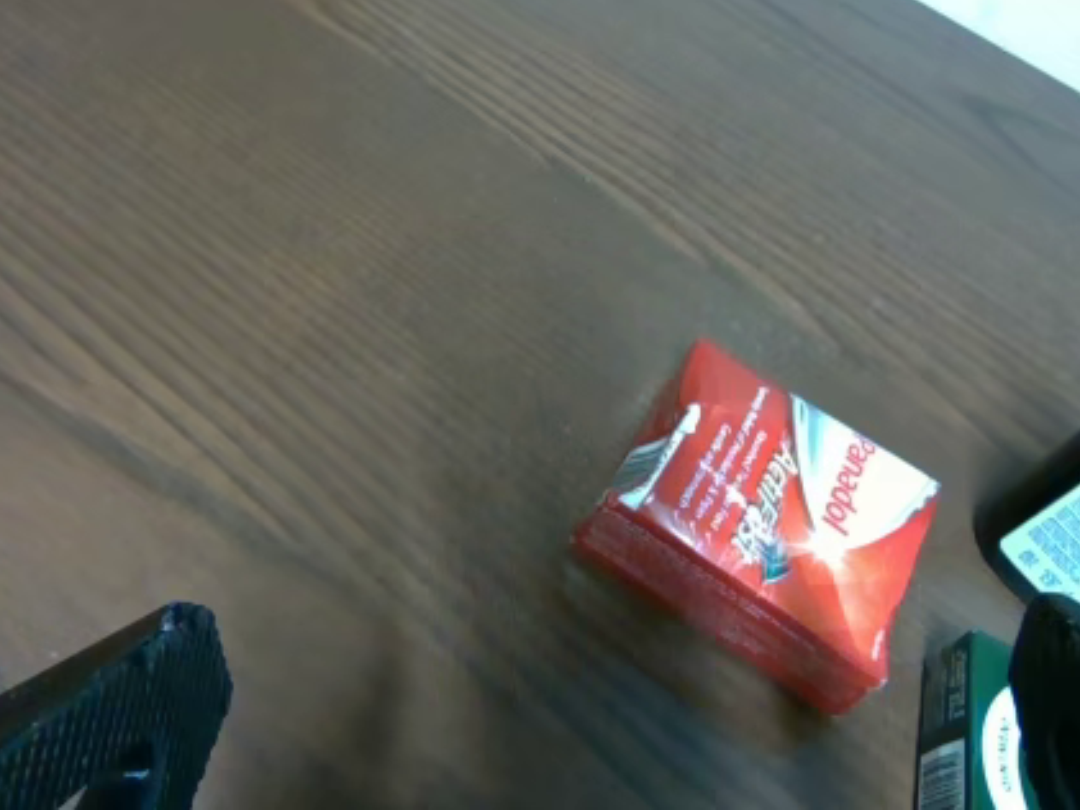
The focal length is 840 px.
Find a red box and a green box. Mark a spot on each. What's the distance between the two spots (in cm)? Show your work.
Red box: pixel (760, 519), depth ≈ 21.9 cm
Green box: pixel (970, 772), depth ≈ 20.2 cm
Gap in the image plane ≈ 7.7 cm
Depth gap = 21.9 − 20.2 = 1.7 cm
Total distance = √(gap in the image plane² + depth gap²) = √(7.7² + 1.7²) = 7.9 cm
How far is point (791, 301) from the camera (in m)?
0.327
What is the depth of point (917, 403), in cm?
31.2
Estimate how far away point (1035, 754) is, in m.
0.091
